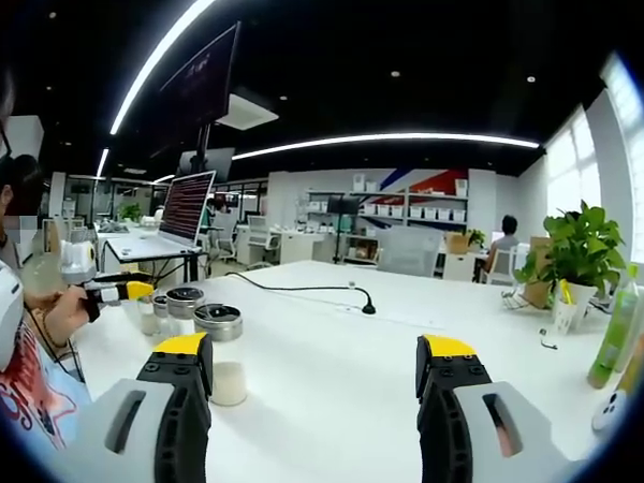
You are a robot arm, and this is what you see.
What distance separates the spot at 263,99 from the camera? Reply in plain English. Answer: Depth: 2.61m.
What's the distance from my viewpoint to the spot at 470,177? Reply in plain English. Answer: About 4.23m from the camera.
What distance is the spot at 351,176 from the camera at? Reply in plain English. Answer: 5.44m from the camera.
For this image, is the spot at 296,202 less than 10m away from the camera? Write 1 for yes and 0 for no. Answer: 1
